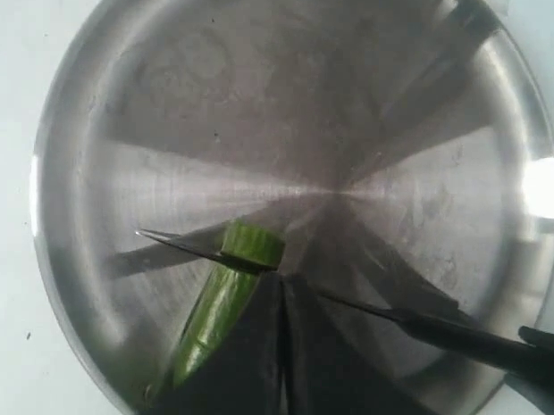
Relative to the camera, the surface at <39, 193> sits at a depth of 6.9 in.
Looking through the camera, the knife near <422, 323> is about 8.6 in away.
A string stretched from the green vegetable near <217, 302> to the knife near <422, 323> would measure 4.1 in.
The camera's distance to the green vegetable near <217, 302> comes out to 6.9 in.
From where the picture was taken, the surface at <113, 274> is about 7.2 in away.
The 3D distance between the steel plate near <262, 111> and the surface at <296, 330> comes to 5.4 in.
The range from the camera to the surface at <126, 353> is 7.2 in.
